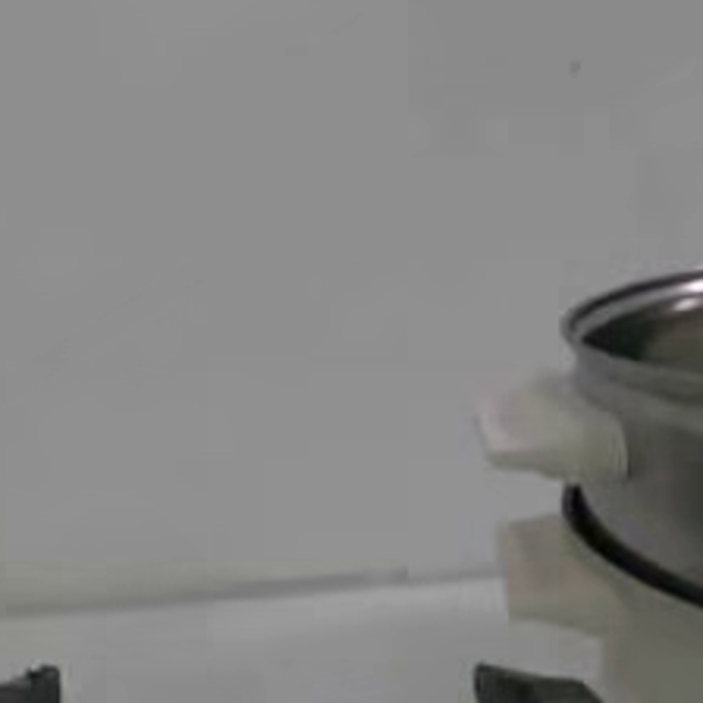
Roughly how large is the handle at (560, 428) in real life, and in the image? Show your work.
Real span ≈ 4.8 cm
Endpoints: (478, 428), (622, 428)
Span in pixels = 622 − 478 = 144 px
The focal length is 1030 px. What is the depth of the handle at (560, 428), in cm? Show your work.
Distance from the camera = focal length × real span / span in pixels = 1030 × 4.8 / 144 = 34.3 cm
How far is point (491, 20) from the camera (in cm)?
61.8
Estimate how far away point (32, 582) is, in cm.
74.8
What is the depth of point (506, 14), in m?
0.617
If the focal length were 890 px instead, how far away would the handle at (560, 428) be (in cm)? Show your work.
Distance from the camera = focal length × real span / span in pixels = 890 × 4.8 / 144 = 29.7 cm
